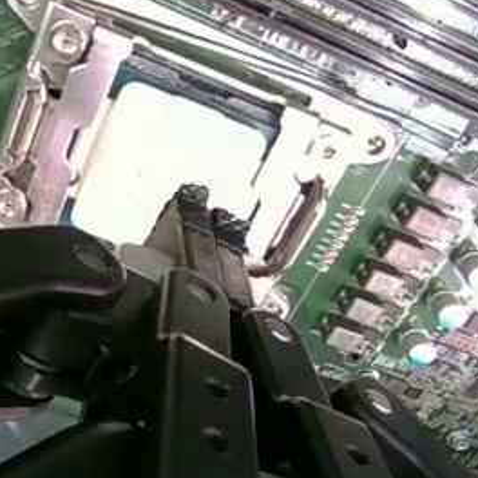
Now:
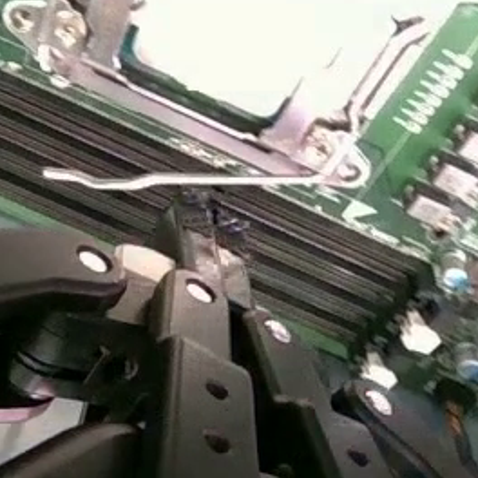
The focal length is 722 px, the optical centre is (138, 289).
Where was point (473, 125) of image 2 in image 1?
[373, 263]
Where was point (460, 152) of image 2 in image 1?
[366, 287]
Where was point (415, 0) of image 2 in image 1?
[314, 165]
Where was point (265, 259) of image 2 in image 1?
hidden
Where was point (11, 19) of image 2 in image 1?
out of view
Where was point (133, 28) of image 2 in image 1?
[70, 200]
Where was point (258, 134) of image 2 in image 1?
hidden
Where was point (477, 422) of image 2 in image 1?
out of view
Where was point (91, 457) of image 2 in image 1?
on the gripper
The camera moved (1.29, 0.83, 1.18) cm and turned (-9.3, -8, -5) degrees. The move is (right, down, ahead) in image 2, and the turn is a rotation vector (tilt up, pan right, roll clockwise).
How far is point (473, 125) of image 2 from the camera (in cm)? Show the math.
Match in image 1: (373, 263)
Lens distortion: small
Corrected for the turn = (373, 263) rotated by (9.3, 8, 5) degrees = (503, 166)
Disparity in y = 166 - 125 = 41 px
Pixels from centre = 166 - 289 = -123 px
Depth = (focal length * move down - pixels from centre * move ahead) / disparity = (722 * 0.83 - (-123) * 1.18) / 41 = (599.26 - (-145.14)) / 41 = 744.4 / 41 = 18.2 cm
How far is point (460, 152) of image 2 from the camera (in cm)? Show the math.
Match in image 1: (366, 287)
Lens distortion: small
Corrected for the turn = (366, 287) rotated by (9.3, 8, 5) degrees = (491, 191)
Disparity in y = 191 - 152 = 39 px
Pixels from centre = 191 - 289 = -98 px
Depth = (focal length * move down - pixels from centre * move ahead) / disparity = (722 * 0.83 - (-98) * 1.18) / 39 = (599.26 - (-115.64)) / 39 = 714.9 / 39 = 18.3 cm
